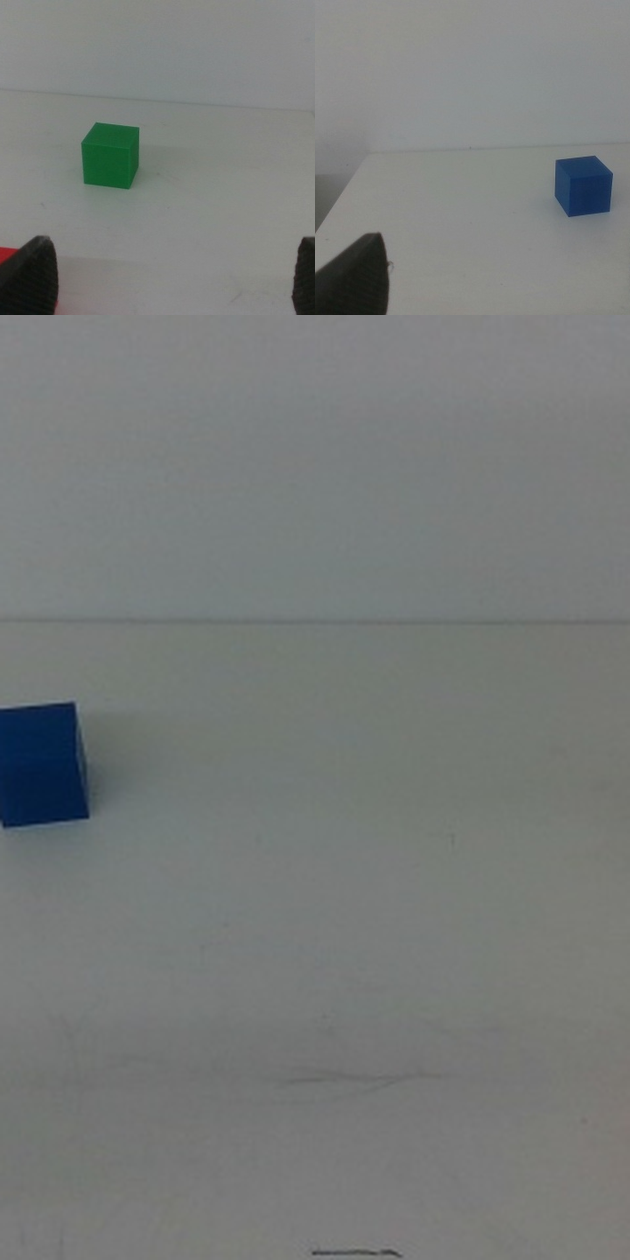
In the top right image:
how much to nudge the hand left or right for the blue cube @ (584, 185)
I need it in m. A rough figure will do. Format: JSON Count left as positive.
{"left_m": -0.09}
What's the approach distance from the fingertips to the blue cube @ (584, 185) in m? A rough figure will do. Format: JSON
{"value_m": 0.31}
